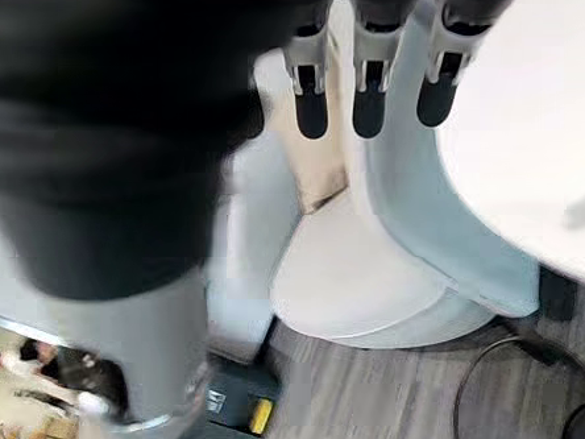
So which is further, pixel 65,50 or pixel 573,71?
pixel 573,71
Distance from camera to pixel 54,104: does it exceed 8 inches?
no
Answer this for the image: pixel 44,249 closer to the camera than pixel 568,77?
yes
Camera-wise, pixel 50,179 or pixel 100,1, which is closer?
pixel 100,1
